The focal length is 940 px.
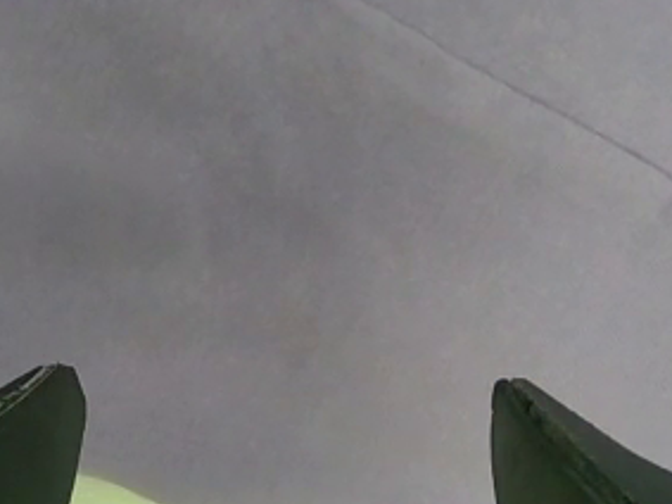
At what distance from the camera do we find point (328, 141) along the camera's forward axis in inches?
7.67

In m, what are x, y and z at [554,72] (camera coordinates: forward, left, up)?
(0.202, -0.047, 0.038)

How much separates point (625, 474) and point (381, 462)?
5.32 inches

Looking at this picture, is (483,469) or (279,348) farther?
(483,469)

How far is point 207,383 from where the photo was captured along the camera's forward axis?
20.9 centimetres

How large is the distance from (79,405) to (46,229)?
0.045 m

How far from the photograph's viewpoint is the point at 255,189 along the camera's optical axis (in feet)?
0.639

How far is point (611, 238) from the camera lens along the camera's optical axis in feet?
0.730

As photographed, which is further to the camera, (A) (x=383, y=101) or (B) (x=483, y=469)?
(B) (x=483, y=469)

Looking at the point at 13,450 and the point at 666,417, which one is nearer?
the point at 13,450

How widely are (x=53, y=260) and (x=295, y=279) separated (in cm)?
5.1

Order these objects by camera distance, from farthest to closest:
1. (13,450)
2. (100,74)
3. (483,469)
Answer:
(483,469) > (100,74) > (13,450)

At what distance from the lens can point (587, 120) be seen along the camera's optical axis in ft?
0.685

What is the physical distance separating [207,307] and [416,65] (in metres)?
0.068

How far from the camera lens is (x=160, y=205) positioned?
7.51 inches

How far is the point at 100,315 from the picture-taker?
197mm

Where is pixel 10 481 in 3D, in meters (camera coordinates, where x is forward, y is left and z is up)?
(0.117, 0.042, -0.029)

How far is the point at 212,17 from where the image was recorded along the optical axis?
0.588 ft

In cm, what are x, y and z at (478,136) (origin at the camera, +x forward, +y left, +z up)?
(20.3, -3.1, 2.5)

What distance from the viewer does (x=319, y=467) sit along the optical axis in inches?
8.91

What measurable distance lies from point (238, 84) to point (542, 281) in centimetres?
8.7

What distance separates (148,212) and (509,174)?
0.079 meters

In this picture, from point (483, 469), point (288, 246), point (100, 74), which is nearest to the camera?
point (100, 74)
